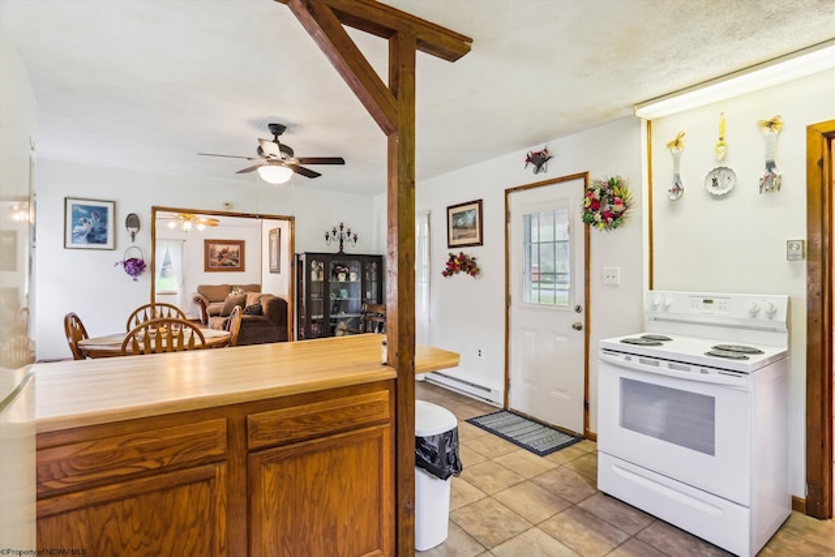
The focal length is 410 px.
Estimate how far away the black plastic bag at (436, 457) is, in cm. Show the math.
Edge pixels: (445, 431), (445, 480)
True size ≈ 22.8 cm
Apparent size = 480 − 431 = 49 px
Distance from the camera = focal length × true size ÷ apparent size = 410 × 22.8 ÷ 49 = 190.8 cm
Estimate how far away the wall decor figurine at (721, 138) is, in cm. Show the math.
Edge pixels: (721, 112), (721, 162)
True size ≈ 29.9 cm
Apparent size = 162 − 112 = 50 px
Distance from the camera = focal length × true size ÷ apparent size = 410 × 29.9 ÷ 50 = 245.2 cm
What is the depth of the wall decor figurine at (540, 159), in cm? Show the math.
Edge pixels: (525, 166), (552, 155)
True size ≈ 24.5 cm
Apparent size = √((552 − 525)² + (166 − 155)²) = 29 px
Distance from the camera = focal length × true size ÷ apparent size = 410 × 24.5 ÷ 29 = 346.4 cm
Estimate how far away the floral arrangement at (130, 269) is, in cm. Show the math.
Edge pixels: (116, 262), (138, 279)
True size ≈ 29.6 cm
Apparent size = √((138 − 116)² + (279 − 262)²) = 28 px
Distance from the camera = focal length × true size ÷ apparent size = 410 × 29.6 ÷ 28 = 433.4 cm
